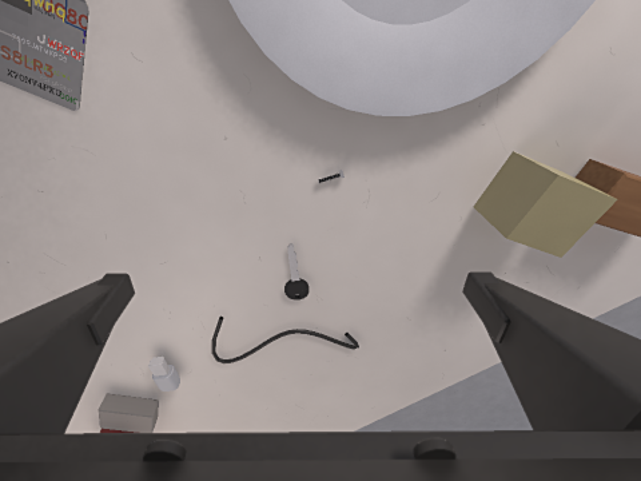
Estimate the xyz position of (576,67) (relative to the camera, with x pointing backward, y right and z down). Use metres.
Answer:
(-0.181, 0.135, -0.091)

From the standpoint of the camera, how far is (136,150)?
184 mm

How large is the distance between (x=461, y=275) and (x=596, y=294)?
4.58 inches

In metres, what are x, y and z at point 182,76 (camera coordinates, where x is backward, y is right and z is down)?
(-0.166, -0.073, -0.086)

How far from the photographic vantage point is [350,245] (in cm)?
23.1

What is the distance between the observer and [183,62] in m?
0.16

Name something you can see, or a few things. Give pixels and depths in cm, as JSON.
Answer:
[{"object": "cube", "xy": [541, 205], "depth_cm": 17.8}, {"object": "key", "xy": [295, 281], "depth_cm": 24.0}, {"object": "bolt", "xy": [331, 177], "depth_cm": 19.9}, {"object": "card", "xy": [3, 40], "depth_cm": 15.0}, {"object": "plug", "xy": [164, 374], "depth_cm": 27.6}]

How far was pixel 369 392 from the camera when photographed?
1.072 ft

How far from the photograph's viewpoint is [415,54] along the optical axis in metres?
0.16

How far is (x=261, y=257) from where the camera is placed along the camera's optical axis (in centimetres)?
23.0

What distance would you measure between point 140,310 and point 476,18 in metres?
0.28

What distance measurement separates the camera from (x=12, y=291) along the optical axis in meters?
0.23

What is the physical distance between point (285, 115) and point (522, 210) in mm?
140

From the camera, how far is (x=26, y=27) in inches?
5.82

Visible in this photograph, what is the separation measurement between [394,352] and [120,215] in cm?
24.6
